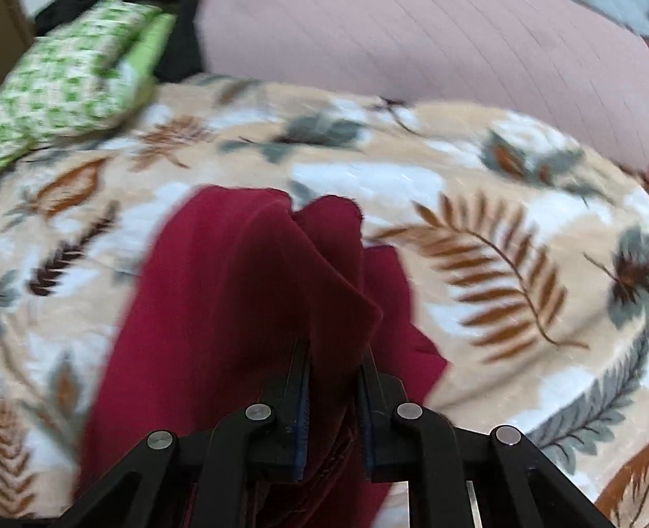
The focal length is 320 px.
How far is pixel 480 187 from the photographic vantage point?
24.3 cm

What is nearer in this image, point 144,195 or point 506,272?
point 506,272

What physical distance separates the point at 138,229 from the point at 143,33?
1.176 feet

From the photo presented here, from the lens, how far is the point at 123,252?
0.27 meters

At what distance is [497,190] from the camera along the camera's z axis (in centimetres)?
23.9

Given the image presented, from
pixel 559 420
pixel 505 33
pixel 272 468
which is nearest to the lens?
pixel 272 468

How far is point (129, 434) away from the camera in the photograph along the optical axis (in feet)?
0.50

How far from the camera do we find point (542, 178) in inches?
11.17

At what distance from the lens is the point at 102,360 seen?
22.3cm

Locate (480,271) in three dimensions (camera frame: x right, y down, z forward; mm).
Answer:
(124, 6, 235)

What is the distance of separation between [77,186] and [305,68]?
0.34 m

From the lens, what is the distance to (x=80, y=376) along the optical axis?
21.5cm

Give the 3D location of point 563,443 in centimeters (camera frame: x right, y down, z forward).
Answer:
(17.2, 12.8, 15.6)

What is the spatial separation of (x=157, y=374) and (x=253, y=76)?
355 millimetres

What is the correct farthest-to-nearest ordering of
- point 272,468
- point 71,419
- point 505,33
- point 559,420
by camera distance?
point 505,33 > point 71,419 > point 559,420 > point 272,468

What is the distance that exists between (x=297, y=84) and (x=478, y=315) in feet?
1.05

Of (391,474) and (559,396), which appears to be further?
(559,396)

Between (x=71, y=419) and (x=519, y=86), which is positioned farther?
(x=519, y=86)

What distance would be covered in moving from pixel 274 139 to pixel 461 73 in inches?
8.66

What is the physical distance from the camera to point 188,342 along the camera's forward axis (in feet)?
0.55

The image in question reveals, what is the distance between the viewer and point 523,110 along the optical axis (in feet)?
0.89

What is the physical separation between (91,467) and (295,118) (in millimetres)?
395

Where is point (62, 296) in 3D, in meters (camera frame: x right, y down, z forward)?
(-0.279, 0.033, 0.258)
